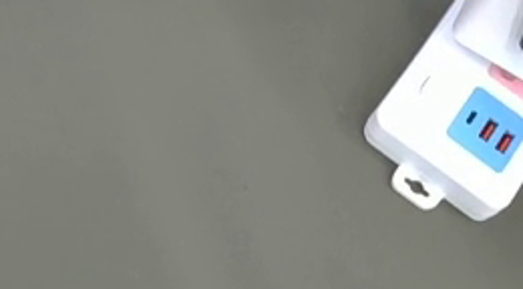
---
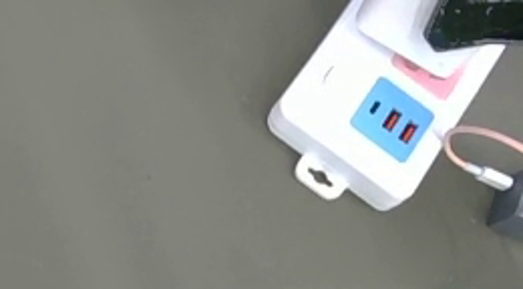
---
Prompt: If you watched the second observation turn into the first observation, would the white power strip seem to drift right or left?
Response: Right.

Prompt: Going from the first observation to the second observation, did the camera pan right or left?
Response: Right.

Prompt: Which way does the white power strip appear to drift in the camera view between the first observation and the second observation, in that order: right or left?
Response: Left.

